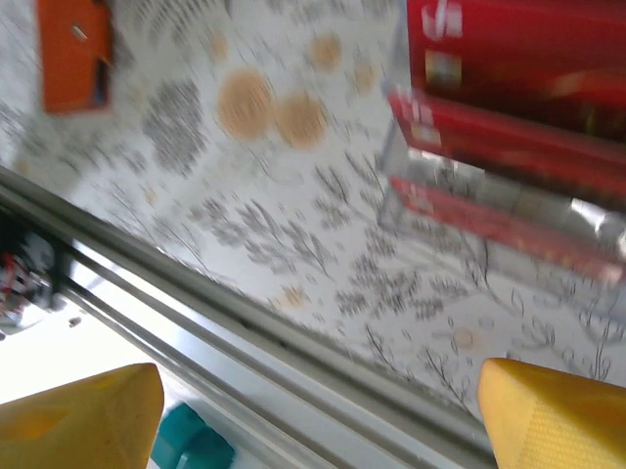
Operator: Range to pixel (506, 67)?
Robot: 9.7 centimetres, roughly.
Operator: From the camera, how far is pixel (63, 76)?
Robot: It's about 27.9 centimetres away.
Operator: If you measured straight from pixel (345, 416) to pixel (365, 161) with a ruler, what would you get?
Robot: Best guess: 14.5 centimetres.
Operator: For this photo, is pixel (520, 149) or pixel (345, 416) closer to the camera?
Robot: That's pixel (520, 149).
Operator: Estimate how far from the lens pixel (531, 86) is.
Robot: 9.8 centimetres.
